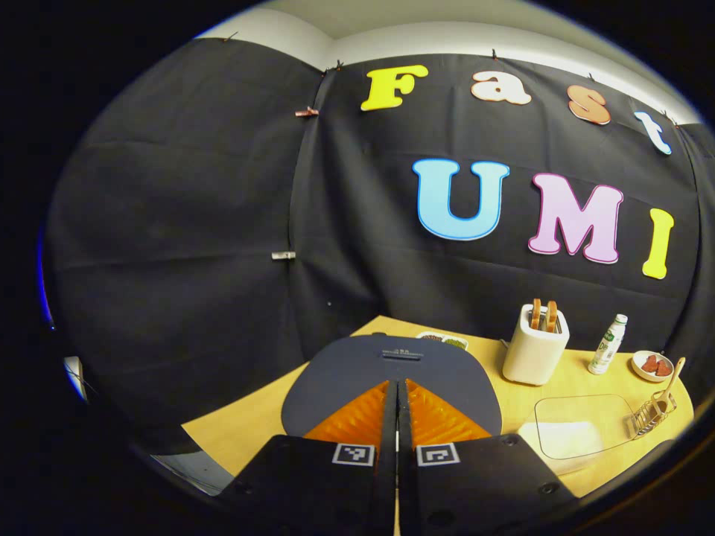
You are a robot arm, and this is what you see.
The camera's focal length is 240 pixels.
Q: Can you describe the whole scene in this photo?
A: A black gripper with orange fingers reaches toward a light wooden table holding a dark rounded object, a white appliance, a bottle, a small bowl and a clear tray. Black cloth hangs behind the table, with big colorful letters pinned to it. The view is rounded and dark at the edges, as through a fisheye lens.
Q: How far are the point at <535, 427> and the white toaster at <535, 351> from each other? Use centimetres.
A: 19.7
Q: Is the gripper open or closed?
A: The gripper looks closed, or very nearly so, with its fingers meeting in the middle.
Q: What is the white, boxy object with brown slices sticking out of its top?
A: It is a toaster with bread in it.
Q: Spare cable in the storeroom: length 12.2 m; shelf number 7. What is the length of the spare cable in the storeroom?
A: 12.2 m
